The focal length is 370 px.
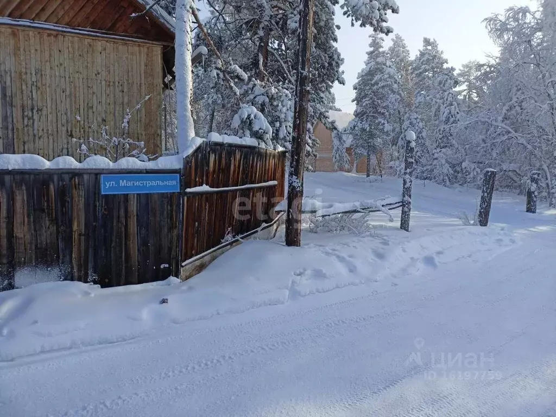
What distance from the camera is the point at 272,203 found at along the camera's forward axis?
8.85m

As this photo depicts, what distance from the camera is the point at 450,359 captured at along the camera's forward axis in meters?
3.50

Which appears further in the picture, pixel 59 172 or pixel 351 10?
pixel 351 10

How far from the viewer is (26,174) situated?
4.29 m

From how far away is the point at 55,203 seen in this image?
444 cm

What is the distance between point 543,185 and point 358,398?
66.2 ft

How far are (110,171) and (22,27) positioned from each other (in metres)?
4.84

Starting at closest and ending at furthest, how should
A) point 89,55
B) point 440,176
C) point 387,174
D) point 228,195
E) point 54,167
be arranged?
point 54,167
point 228,195
point 89,55
point 440,176
point 387,174

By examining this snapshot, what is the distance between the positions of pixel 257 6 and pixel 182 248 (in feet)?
30.4

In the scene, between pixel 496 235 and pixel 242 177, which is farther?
pixel 496 235

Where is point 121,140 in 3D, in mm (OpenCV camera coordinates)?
(-3157, -1378, 7535)

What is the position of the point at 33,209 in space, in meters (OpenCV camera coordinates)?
(-2.85, 0.01, 4.35)

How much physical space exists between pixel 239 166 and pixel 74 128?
151 inches

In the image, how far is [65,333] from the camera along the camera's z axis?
371 centimetres

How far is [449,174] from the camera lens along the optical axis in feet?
86.6

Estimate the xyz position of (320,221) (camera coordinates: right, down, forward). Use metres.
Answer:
(0.94, 0.30, 8.28)

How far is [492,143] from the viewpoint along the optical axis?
1912 centimetres

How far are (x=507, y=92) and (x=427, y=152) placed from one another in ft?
33.6

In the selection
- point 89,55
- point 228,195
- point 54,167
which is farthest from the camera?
point 89,55

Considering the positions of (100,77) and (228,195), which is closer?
(228,195)

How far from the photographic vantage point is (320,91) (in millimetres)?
14242

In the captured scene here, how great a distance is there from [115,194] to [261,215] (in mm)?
3795

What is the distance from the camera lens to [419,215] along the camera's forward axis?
40.8 ft
